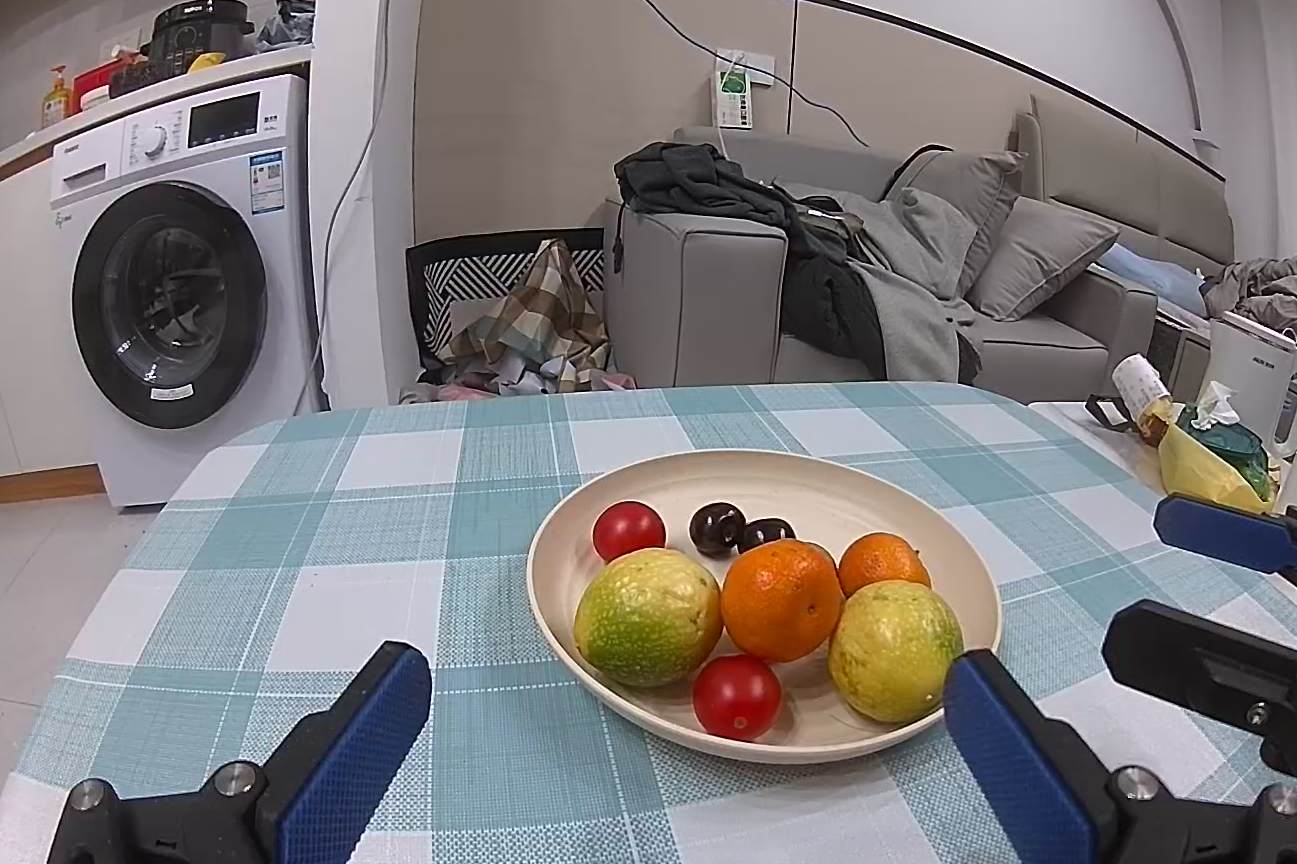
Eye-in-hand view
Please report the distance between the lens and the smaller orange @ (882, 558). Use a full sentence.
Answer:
Along the camera's viewing axis, the smaller orange @ (882, 558) is 22.8 centimeters out.
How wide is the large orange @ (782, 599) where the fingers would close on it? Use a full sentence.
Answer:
A grasp on the large orange @ (782, 599) requires a jaw opening of about 4.0 centimeters.
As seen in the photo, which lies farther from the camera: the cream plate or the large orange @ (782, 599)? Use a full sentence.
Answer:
For the cream plate versus the large orange @ (782, 599), the deeper object is the cream plate.
